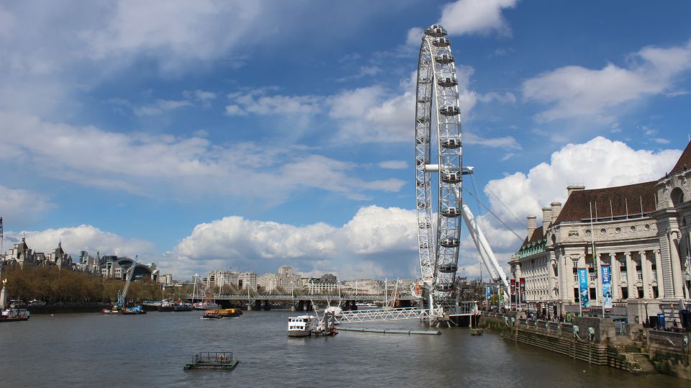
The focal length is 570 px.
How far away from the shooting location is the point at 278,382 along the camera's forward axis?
40.5 metres

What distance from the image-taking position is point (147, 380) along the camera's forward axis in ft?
135

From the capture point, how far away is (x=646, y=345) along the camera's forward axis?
130ft

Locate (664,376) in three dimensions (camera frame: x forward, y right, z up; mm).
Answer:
(37000, 20502, -11722)

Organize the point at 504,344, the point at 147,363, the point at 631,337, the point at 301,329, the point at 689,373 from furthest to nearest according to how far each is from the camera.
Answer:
the point at 301,329
the point at 504,344
the point at 147,363
the point at 631,337
the point at 689,373

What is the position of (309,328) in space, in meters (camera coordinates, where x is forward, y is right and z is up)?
(77.69, -4.91, -18.19)

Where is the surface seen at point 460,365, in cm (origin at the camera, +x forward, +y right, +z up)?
(4816, 962, -1435)

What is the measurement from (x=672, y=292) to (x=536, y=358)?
1530 cm

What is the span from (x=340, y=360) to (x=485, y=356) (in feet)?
44.6

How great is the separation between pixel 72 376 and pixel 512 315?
171 feet

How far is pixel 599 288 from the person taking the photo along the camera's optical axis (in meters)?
79.3

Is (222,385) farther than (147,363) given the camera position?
No

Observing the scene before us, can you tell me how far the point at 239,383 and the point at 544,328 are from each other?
1285 inches

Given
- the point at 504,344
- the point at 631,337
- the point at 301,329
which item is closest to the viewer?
the point at 631,337

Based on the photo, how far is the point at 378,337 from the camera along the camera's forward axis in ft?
248

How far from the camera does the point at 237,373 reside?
44.2 meters

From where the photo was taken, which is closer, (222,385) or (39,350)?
(222,385)

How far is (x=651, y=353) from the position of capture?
38.7 metres

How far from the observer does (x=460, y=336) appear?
3009 inches

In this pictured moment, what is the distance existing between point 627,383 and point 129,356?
139 ft

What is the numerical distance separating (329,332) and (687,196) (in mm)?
46964

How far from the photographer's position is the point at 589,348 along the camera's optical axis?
44.6 metres

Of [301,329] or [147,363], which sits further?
[301,329]
